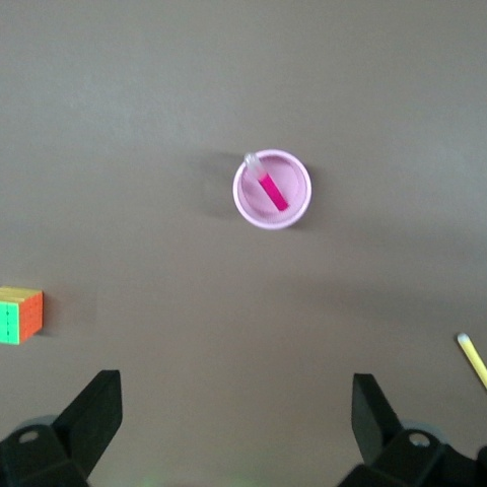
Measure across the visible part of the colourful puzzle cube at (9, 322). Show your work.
Physical size ≈ 8.1 cm
Edge pixels: (9, 287), (9, 343)
Size in pixels = 343 − 287 = 56 px
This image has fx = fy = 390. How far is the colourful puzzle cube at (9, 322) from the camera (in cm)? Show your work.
Distance = focal length × physical size / size in pixels = 390 × 8.1 / 56 = 56.4 cm
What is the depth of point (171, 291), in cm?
58.3
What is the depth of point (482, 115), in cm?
52.6
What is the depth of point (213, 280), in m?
0.579
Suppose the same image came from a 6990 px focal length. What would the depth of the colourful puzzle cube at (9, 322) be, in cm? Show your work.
Distance = focal length × physical size / size in pixels = 6990 × 8.1 / 56 = 1011.1 cm
